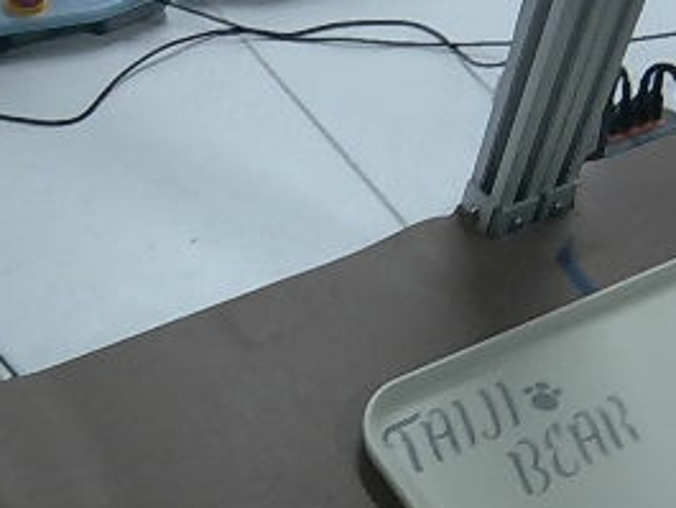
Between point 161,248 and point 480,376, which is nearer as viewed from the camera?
point 480,376

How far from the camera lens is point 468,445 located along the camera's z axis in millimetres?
602

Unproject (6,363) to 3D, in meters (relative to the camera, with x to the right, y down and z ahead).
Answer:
(-0.206, 0.068, 0.729)

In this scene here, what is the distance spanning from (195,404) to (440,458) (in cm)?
12.7

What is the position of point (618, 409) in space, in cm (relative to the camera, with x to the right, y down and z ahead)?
(14.9, 8.3, 63.2)

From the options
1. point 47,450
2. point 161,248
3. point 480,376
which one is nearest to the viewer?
point 47,450

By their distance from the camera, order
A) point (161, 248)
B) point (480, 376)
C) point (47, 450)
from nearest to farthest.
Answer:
point (47, 450), point (480, 376), point (161, 248)

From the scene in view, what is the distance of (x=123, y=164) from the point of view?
34.31 inches

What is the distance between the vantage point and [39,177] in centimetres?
84.9

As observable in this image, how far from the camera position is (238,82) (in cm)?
95.6

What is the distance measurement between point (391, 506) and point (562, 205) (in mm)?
242

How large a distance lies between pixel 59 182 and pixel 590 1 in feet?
1.355

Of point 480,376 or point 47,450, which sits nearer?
point 47,450

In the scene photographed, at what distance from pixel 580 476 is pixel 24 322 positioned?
14.39 inches

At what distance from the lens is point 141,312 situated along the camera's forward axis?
0.773 metres

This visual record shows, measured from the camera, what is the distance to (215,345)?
627 mm

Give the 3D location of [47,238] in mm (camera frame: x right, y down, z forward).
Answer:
(-199, -10, 808)

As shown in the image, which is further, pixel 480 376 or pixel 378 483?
pixel 480 376

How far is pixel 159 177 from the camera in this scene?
866 millimetres

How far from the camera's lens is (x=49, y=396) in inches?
23.18

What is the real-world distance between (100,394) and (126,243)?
236mm

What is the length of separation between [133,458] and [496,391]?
19.4cm

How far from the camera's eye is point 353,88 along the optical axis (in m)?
0.970
